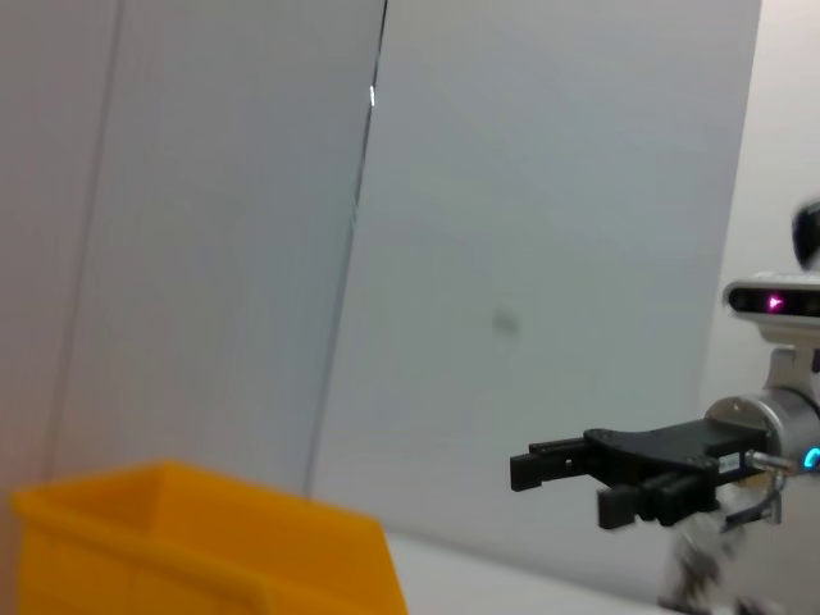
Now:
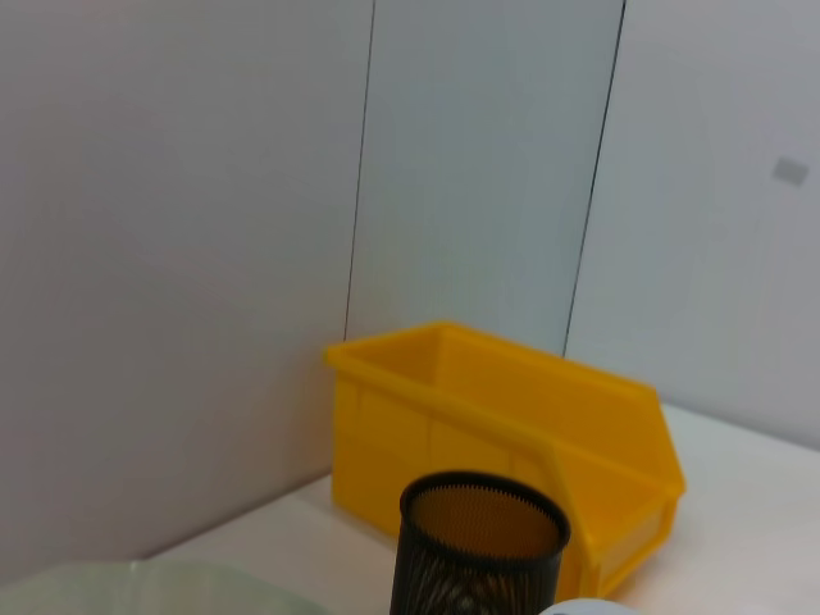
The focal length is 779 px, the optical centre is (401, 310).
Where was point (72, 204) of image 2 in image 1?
out of view
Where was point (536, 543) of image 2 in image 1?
out of view
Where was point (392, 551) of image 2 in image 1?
out of view
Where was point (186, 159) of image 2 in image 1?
out of view
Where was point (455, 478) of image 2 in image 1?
out of view
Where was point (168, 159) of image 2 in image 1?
out of view
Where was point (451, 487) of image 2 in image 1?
out of view
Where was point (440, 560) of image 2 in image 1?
out of view
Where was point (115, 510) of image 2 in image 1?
out of view
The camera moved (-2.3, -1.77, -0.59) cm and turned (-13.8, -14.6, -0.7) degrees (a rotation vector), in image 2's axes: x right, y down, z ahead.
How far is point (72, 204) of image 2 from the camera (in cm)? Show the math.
In image 1: out of view, so can't triangulate
Depth by eye ≈ 40.4 cm
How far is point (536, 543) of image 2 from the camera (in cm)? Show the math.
In image 1: out of view, so can't triangulate
Depth by eye ≈ 40.2 cm
